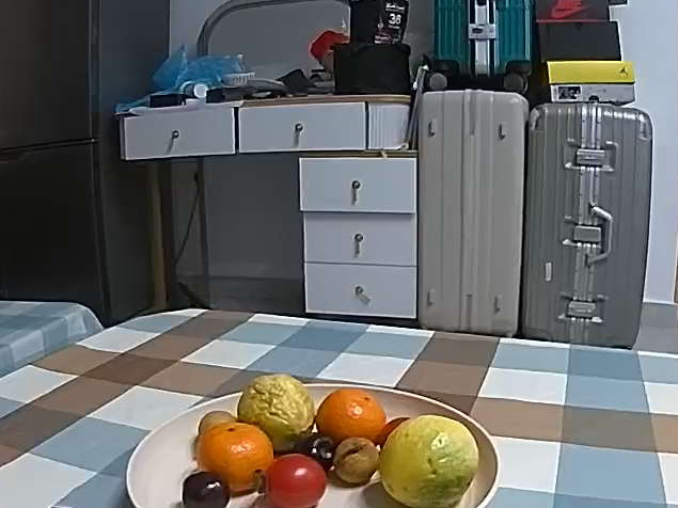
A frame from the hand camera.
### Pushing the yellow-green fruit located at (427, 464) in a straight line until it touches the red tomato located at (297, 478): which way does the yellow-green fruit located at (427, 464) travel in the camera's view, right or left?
left

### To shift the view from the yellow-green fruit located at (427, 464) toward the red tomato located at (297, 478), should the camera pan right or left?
left

